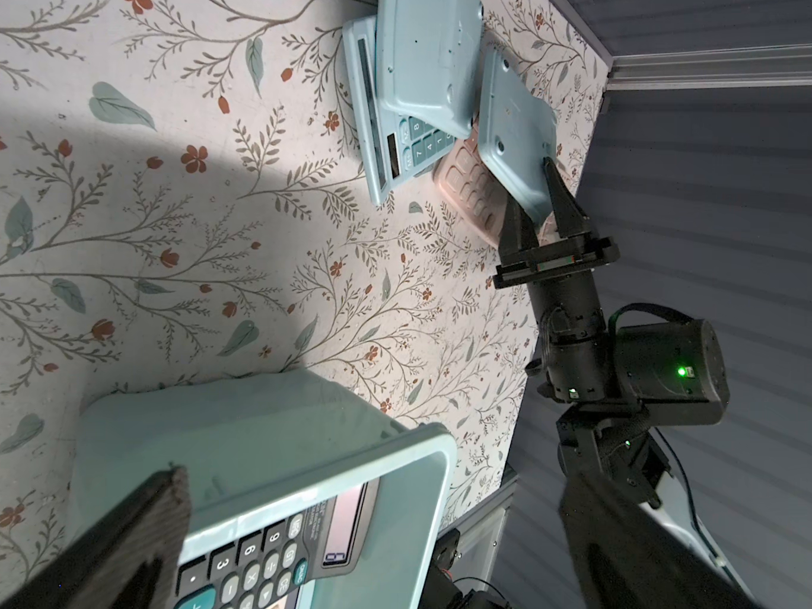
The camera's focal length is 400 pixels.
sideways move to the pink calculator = Right: 10.6 cm.
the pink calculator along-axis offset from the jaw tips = 34.0 cm.
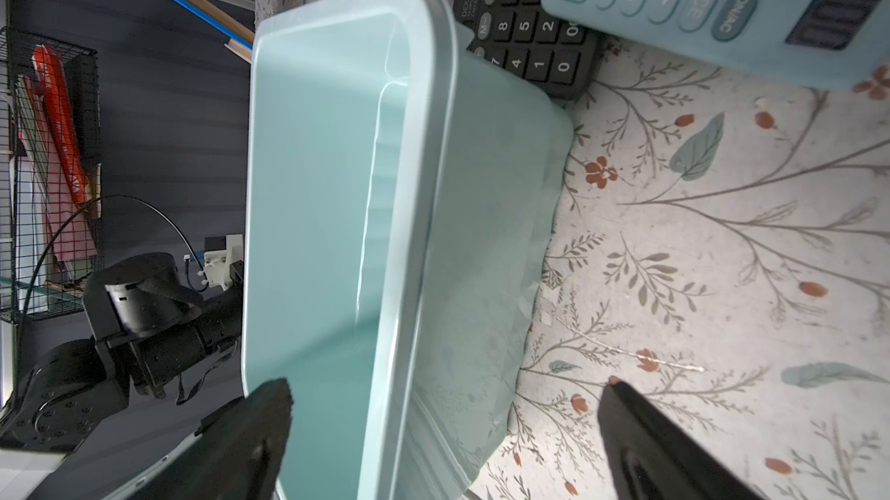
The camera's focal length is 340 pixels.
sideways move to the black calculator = Right: 6.0 cm.
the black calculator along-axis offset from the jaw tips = 17.3 cm.
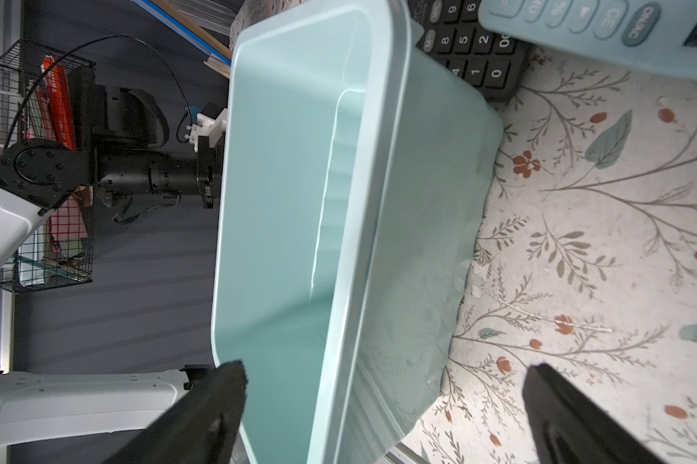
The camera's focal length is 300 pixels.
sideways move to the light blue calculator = Right: 13.6 cm.
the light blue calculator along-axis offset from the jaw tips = 9.9 cm.
